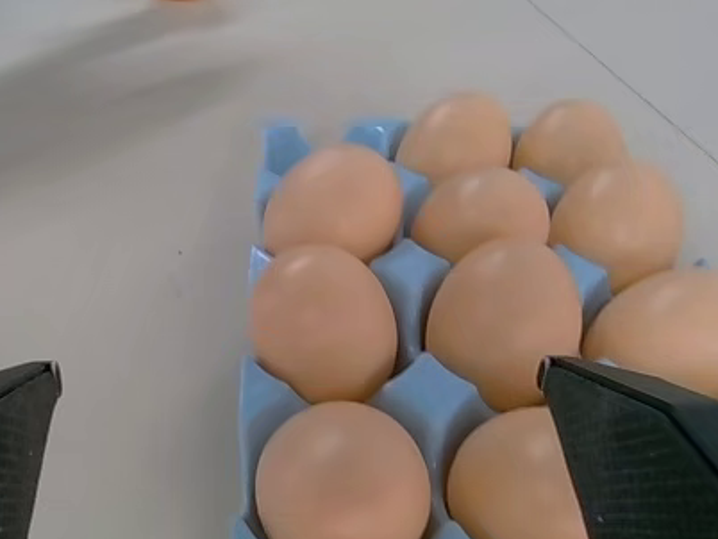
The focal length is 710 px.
Point to the carton, then give the depth in centimetres. (424, 389), 17.4 cm
